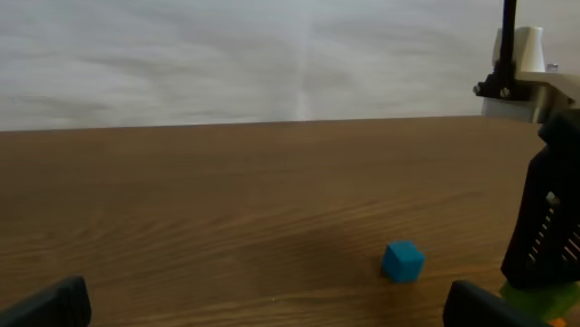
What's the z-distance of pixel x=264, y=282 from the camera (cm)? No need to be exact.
33
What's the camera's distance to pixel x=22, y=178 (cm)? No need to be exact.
43
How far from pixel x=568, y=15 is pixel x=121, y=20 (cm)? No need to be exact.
82
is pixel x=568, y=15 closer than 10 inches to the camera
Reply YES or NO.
NO.
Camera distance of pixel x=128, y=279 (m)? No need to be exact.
0.32
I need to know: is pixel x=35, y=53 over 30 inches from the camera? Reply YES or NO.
NO.
